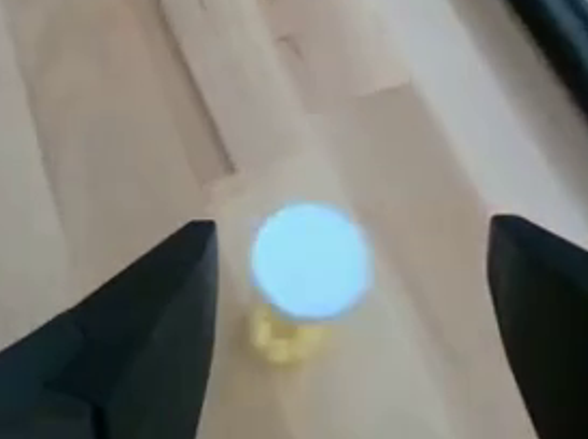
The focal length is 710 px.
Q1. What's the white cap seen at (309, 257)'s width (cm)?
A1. approximately 2.7 centimetres

